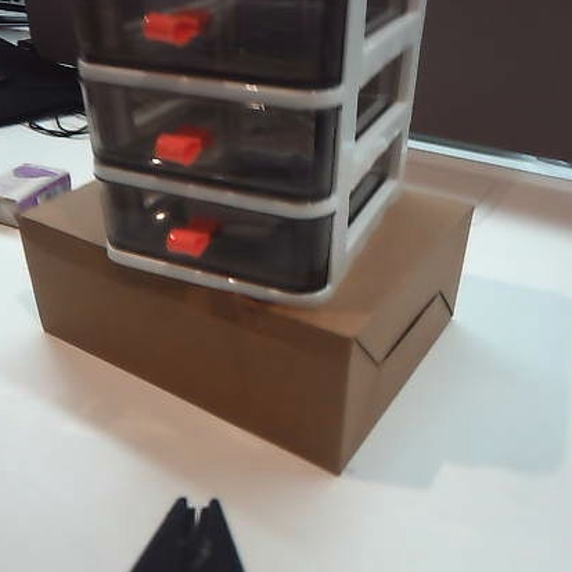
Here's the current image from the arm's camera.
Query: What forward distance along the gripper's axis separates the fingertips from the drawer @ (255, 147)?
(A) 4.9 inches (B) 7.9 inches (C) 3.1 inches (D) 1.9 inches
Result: B
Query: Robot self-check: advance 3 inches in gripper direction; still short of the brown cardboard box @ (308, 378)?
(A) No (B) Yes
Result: B
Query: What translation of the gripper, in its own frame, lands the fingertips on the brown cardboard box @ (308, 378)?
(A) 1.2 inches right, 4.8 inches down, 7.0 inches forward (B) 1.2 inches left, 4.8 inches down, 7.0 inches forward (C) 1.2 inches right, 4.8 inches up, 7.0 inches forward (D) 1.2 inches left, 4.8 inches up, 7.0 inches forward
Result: A
